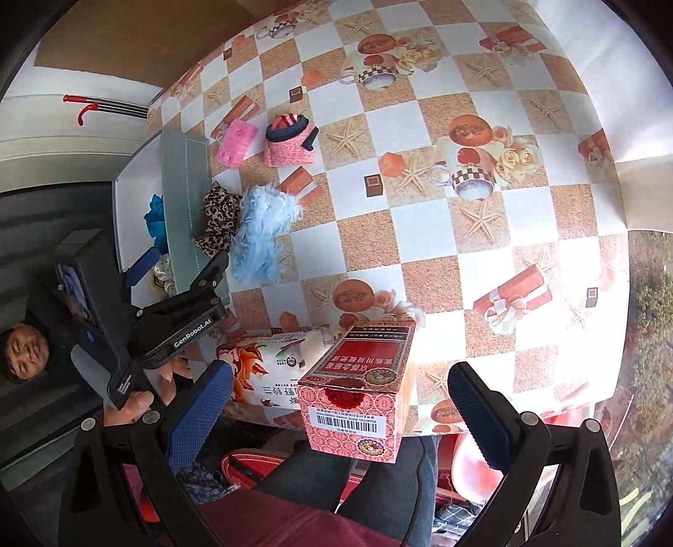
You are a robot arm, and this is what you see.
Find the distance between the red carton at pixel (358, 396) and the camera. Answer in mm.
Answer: The camera is 172 millimeters from the red carton at pixel (358, 396).
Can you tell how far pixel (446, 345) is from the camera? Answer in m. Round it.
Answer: About 0.29 meters.
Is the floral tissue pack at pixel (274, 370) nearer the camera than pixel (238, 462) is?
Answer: yep
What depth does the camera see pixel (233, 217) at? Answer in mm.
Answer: Maybe 329 millimeters.
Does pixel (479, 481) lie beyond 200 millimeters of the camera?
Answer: yep
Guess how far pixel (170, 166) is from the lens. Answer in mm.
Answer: Its depth is about 277 millimeters.
